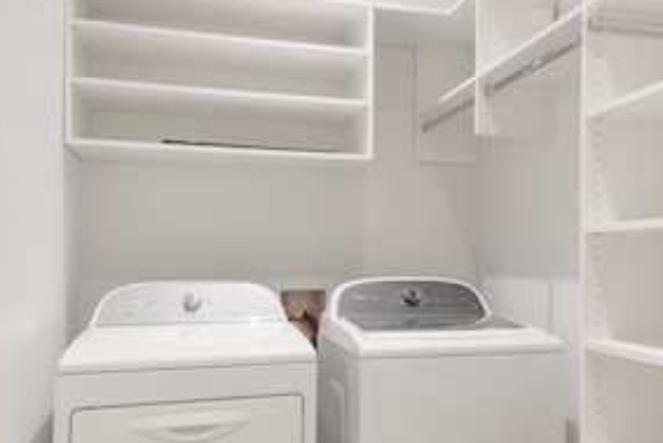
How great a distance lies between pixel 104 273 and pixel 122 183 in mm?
366

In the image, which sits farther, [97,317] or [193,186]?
[193,186]

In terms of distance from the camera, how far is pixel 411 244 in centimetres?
277

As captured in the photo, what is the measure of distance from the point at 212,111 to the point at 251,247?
1.88 feet

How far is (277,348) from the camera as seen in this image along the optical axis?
1776 mm

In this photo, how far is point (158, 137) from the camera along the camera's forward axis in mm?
2572

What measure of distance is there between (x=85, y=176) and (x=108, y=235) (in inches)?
9.6

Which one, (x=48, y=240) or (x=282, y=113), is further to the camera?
(x=282, y=113)

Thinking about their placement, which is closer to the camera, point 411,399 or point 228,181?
point 411,399

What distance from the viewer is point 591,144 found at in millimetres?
1491

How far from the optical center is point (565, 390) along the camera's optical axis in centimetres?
202

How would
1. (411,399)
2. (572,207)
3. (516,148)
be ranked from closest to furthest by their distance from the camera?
1. (411,399)
2. (572,207)
3. (516,148)

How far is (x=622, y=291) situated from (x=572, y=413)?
694mm

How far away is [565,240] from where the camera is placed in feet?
6.83

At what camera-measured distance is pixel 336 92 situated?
2.75 m

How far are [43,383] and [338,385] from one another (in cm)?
90

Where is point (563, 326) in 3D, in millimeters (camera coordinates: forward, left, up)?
(2079, -834, -381)

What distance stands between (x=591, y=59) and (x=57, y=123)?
161cm

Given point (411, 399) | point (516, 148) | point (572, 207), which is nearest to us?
point (411, 399)

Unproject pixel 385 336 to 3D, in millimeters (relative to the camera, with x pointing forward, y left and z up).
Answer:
(1872, -175, -366)

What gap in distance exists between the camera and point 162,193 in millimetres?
2582

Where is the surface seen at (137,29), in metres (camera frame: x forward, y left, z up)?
(2.25, 0.66, 0.65)

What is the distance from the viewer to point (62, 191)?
83.6 inches
